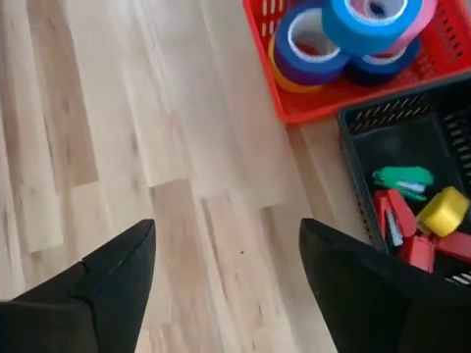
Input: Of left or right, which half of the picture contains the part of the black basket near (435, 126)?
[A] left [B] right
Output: B
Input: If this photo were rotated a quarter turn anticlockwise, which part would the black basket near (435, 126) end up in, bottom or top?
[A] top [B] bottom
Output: A
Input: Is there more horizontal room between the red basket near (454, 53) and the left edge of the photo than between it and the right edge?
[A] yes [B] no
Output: A
